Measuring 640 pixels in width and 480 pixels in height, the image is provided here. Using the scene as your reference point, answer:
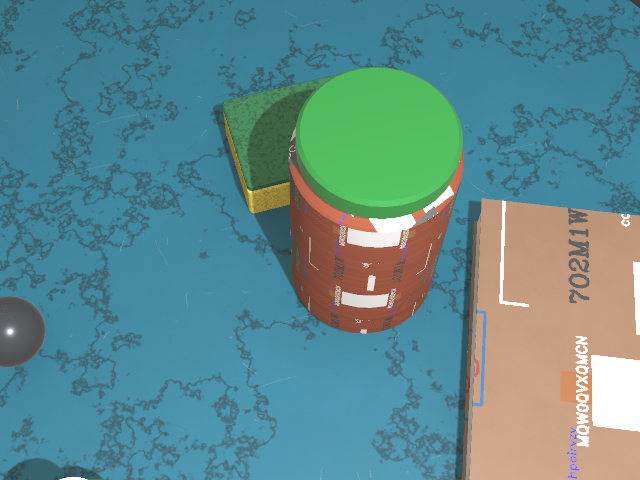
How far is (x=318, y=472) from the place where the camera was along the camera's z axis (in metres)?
0.500

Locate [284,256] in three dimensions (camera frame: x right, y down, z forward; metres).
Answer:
(-0.022, 0.010, 0.561)

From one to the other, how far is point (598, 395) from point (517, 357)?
0.153 feet

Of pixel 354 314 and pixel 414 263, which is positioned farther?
pixel 354 314

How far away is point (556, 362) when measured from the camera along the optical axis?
50.1cm

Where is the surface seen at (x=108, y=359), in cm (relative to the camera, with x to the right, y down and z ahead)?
(-12.2, 6.9, 52.8)

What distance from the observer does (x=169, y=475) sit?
1.635 ft

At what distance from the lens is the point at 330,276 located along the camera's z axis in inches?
18.75

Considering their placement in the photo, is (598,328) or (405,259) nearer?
(405,259)

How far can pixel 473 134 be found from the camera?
1.982 ft

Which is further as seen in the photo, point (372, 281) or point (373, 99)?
point (372, 281)

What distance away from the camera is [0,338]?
1.622 ft

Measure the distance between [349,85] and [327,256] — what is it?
8.5 cm

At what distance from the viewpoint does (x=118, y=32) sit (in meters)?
0.639

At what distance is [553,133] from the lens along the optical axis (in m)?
0.606

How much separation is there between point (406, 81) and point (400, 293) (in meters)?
0.117

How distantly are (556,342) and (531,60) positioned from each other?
0.724ft
